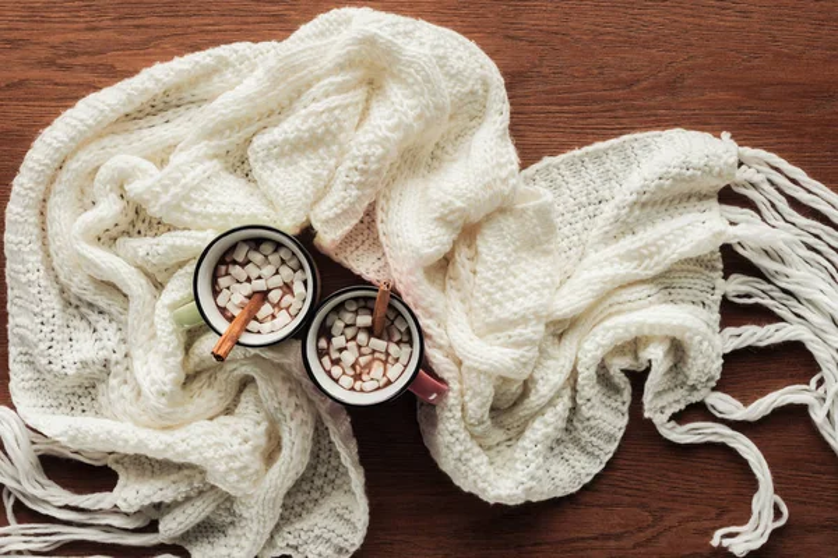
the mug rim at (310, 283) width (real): 3.4 in
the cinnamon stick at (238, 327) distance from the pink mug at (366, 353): 3.7 in
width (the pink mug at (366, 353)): 3.4 in
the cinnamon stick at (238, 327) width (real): 0.4 in
